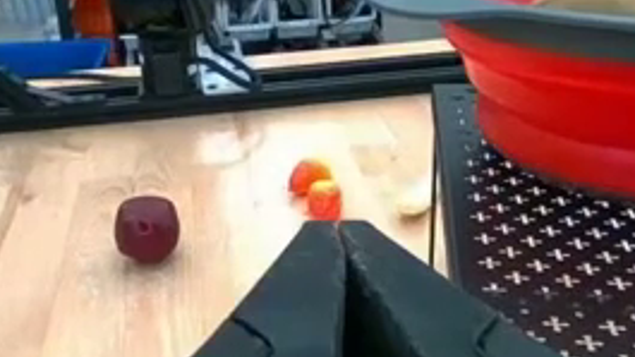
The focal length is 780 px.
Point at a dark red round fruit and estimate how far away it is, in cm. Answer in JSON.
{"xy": [147, 228], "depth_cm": 52.0}
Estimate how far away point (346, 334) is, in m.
0.087
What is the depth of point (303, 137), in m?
0.725
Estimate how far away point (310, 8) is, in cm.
250.9
